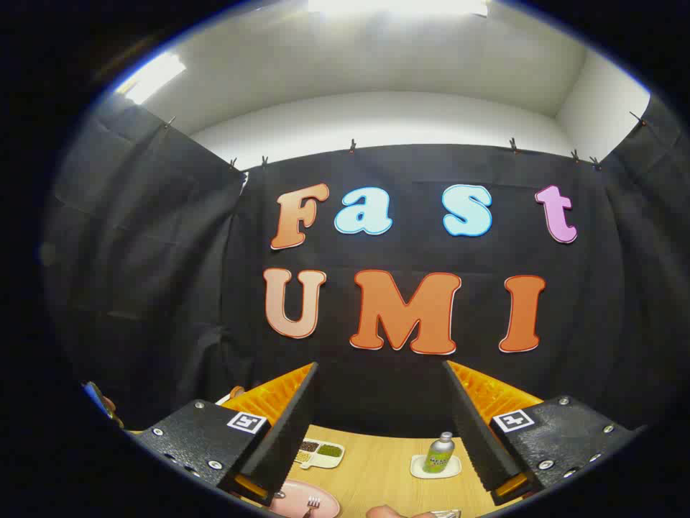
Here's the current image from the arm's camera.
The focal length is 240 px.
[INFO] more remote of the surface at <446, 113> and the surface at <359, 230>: The surface at <446, 113>
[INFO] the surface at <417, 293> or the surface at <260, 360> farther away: The surface at <260, 360>
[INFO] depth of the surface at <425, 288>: 75.8 centimetres
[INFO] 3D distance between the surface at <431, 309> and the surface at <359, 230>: 43.3 centimetres
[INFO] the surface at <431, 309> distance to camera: 73.0 centimetres
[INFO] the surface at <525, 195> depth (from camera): 71.5 centimetres
